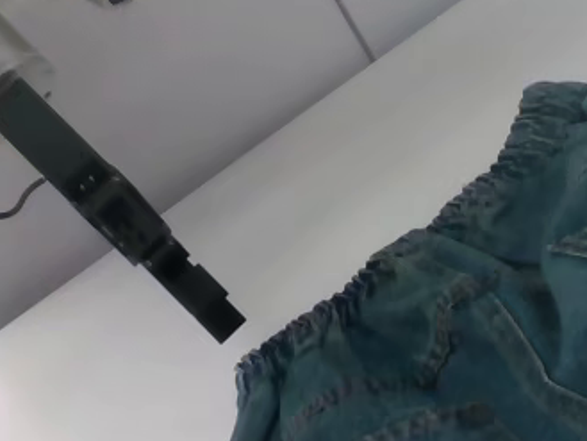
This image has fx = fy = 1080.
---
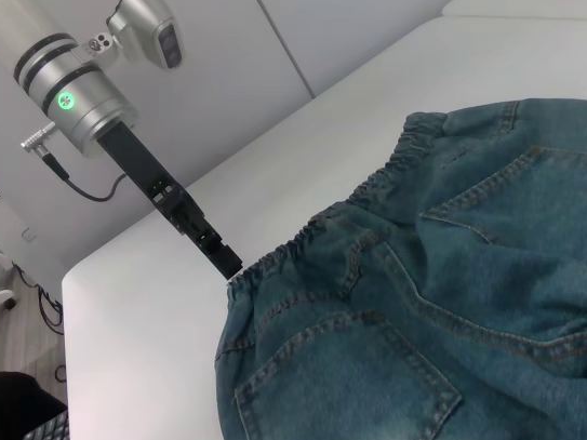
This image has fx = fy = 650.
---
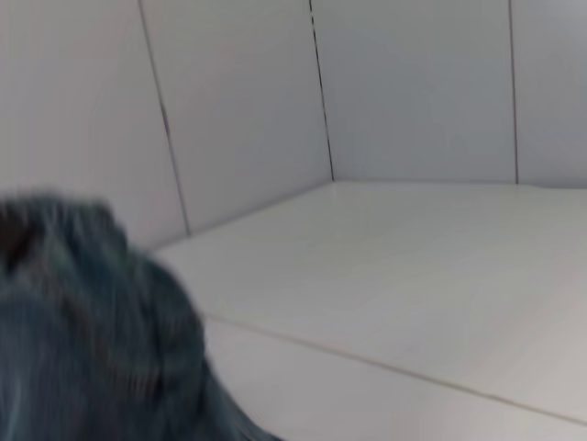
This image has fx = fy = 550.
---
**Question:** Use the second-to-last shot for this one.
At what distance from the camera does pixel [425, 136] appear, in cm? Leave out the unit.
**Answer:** 54.5

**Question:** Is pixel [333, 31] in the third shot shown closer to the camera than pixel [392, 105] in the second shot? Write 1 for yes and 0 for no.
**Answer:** 0

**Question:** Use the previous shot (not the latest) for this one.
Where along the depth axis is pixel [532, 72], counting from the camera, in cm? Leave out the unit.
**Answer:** 59.0

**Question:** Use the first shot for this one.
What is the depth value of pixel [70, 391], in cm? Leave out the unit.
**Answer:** 66.8

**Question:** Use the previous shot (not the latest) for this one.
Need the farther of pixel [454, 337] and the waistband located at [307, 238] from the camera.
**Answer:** waistband located at [307, 238]

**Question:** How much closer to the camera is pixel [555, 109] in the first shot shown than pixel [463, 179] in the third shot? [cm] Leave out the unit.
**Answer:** 44.8

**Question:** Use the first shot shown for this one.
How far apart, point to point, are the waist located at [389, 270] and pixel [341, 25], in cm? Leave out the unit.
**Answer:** 36.7

